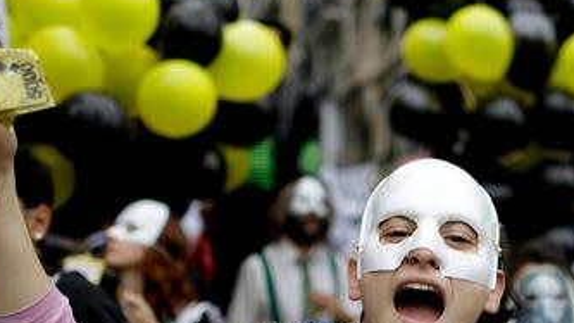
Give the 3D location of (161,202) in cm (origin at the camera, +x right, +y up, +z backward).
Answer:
(-58, -20, -464)

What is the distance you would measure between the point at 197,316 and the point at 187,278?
195 mm

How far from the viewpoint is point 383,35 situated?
74.3 ft

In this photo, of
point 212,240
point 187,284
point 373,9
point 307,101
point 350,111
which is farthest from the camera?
point 350,111

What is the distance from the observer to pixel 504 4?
5926mm

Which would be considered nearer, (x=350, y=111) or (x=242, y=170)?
(x=242, y=170)

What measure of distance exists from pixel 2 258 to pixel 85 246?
352cm

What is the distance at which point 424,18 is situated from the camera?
5.96 m

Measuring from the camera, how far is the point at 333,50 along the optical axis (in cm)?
3009

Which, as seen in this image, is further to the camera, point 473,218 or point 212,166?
point 212,166

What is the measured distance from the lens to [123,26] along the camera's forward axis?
4039mm

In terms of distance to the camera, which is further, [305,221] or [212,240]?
[212,240]

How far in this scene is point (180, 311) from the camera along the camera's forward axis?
4.38m

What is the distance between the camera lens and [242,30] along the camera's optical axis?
15.2 feet

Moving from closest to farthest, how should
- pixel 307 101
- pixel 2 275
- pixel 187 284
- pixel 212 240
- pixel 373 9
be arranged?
pixel 2 275 < pixel 187 284 < pixel 212 240 < pixel 307 101 < pixel 373 9

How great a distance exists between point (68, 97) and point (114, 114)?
194 mm

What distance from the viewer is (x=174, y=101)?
4.22 m

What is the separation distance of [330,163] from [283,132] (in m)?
13.9

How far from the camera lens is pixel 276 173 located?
27.1ft

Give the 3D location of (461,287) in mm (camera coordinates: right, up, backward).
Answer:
(297, -216, -1617)

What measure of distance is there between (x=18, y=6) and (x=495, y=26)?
2608 millimetres

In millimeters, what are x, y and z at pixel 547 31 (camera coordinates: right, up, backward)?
(1556, 779, -5617)

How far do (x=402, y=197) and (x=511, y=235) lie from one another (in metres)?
4.50
